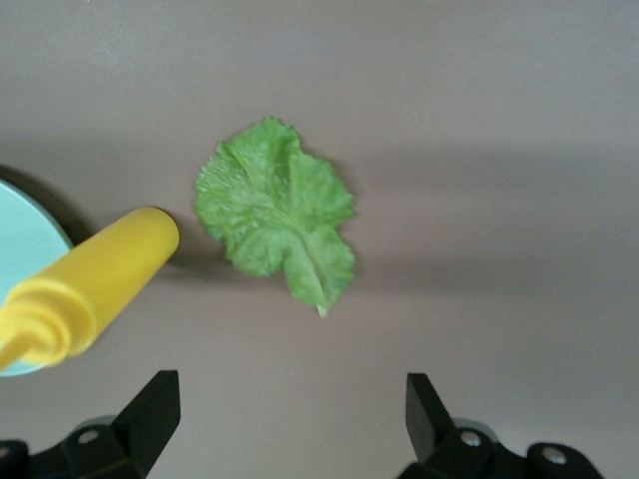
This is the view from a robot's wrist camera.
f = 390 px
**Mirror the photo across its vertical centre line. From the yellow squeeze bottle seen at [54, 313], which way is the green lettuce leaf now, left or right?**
left

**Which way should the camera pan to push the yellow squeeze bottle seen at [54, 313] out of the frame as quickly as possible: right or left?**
right

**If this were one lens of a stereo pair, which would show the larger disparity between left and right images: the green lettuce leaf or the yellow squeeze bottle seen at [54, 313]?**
the yellow squeeze bottle

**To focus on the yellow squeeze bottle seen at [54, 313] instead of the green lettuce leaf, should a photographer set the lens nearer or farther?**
nearer

